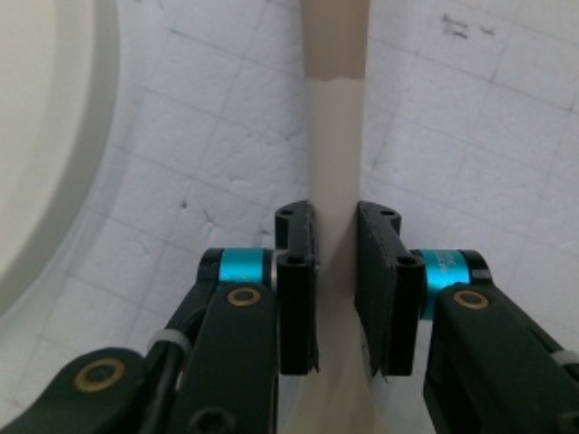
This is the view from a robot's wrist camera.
Input: Guess how far pixel <11, 243> is from the lens. Report lengths in centimeters.
Output: 10.7 cm
Input: Guess how far pixel <250, 129> is from the lens. Report lengths in centimeters.
Output: 11.7 cm
Input: Guess how far pixel <129, 53> is from the lens. Report lengths in centimeters.
Output: 12.1 cm
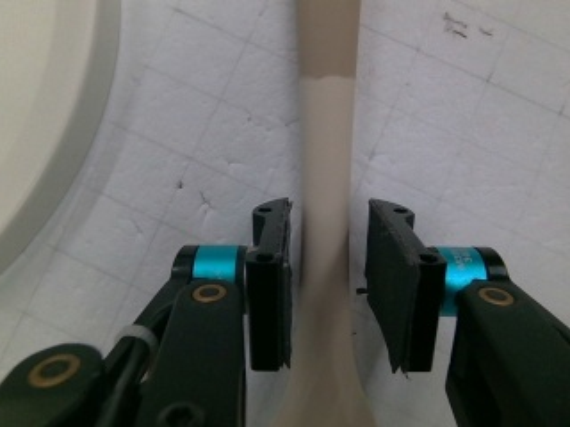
Input: Guess how far pixel <362, 210> is from the lens. Report lengths in centimeters.
Output: 11.3 cm
Input: Guess how far pixel <56, 141> is from the lens. Report lengths in centimeters.
Output: 10.4 cm
Input: Guess how far pixel <328, 134> is from the lens. Report lengths in centimeters.
Output: 10.7 cm
